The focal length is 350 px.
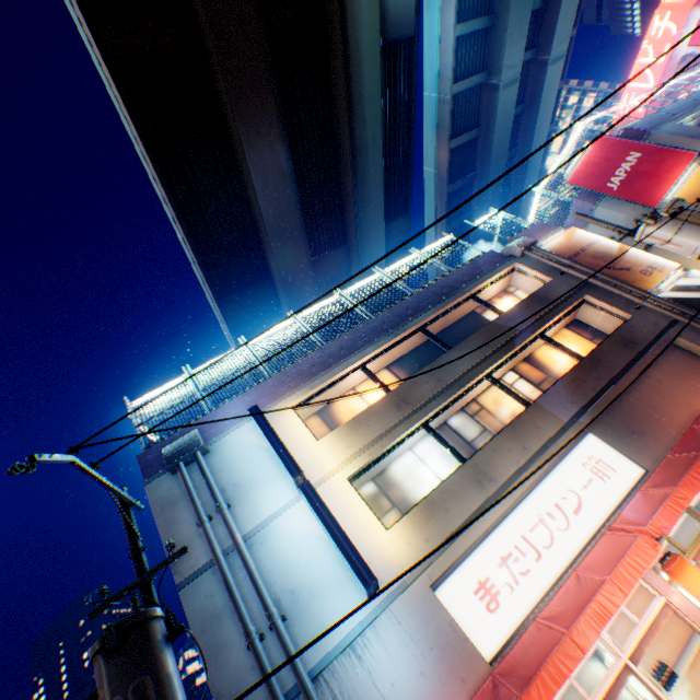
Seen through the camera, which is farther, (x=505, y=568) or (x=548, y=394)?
(x=548, y=394)

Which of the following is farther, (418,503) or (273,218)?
(273,218)

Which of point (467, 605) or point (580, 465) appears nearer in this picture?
point (467, 605)

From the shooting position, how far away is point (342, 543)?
7270 millimetres

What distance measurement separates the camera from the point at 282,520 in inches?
337

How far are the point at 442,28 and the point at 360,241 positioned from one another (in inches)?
543

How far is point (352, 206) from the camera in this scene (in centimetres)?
2447

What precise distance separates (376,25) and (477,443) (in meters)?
21.7

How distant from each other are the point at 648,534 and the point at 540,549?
6.70ft

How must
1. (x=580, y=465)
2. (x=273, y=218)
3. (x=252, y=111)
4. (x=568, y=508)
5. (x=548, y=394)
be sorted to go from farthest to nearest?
1. (x=273, y=218)
2. (x=252, y=111)
3. (x=548, y=394)
4. (x=580, y=465)
5. (x=568, y=508)

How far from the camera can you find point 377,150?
900 inches

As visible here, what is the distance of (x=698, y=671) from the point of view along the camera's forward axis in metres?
7.50

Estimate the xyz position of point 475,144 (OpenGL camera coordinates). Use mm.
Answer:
(10237, 16763, -28609)

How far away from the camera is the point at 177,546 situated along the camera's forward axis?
8367mm

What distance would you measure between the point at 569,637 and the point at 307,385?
8.32m

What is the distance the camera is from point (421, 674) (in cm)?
648

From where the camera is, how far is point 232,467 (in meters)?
9.64

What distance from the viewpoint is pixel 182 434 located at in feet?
34.6

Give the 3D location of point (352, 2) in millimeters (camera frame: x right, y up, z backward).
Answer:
(135, 17177, -17312)

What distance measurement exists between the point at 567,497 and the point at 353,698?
20.7 feet

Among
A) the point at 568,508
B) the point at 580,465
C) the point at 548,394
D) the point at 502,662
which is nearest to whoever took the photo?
the point at 502,662

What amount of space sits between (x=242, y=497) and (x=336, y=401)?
431 centimetres

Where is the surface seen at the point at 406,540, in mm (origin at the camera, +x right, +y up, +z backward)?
(1290, -4371, -8016)
